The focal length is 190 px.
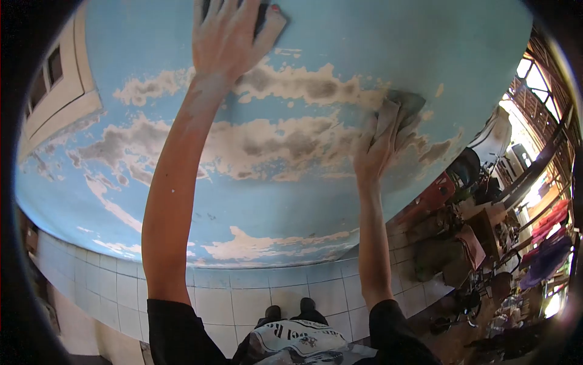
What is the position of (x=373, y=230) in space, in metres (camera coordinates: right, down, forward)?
(0.137, 0.083, 0.329)

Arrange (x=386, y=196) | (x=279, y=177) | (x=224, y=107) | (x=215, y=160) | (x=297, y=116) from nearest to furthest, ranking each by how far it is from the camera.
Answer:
(x=224, y=107) < (x=297, y=116) < (x=215, y=160) < (x=279, y=177) < (x=386, y=196)

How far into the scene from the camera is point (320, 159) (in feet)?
1.225

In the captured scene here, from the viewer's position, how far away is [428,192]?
5.616 ft

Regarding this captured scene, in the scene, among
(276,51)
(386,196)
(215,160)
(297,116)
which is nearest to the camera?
(276,51)

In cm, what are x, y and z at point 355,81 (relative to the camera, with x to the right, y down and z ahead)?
(7.7, -15.2, 23.2)

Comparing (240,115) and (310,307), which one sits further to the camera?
(310,307)

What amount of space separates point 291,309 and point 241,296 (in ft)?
1.286

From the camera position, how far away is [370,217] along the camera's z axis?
332 millimetres

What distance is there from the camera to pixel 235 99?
0.764 ft

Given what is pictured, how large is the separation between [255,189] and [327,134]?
0.219m

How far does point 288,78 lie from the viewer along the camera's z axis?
0.720ft

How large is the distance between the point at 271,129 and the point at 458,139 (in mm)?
489

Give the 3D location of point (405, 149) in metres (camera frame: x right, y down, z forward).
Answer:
(0.244, -0.086, 0.384)

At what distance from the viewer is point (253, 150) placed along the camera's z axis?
32.7 centimetres

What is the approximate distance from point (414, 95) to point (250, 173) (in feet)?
1.154

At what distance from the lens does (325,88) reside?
0.240 meters

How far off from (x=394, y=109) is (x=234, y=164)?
0.978 feet

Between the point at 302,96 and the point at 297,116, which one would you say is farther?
the point at 297,116

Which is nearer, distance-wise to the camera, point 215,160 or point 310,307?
point 215,160

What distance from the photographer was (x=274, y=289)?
49.54 inches

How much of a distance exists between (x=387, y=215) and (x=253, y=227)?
1.811 feet

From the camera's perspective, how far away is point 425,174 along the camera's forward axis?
0.509 meters
